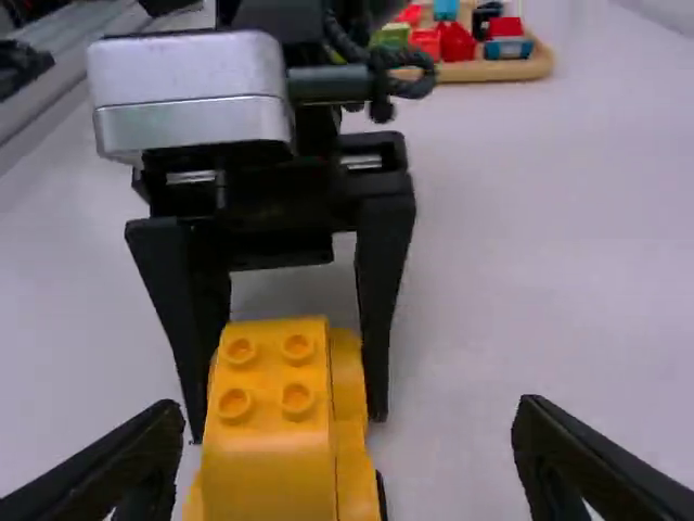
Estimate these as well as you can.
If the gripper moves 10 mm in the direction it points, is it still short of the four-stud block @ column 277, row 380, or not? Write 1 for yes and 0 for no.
1
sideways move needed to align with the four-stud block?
left: 21 mm
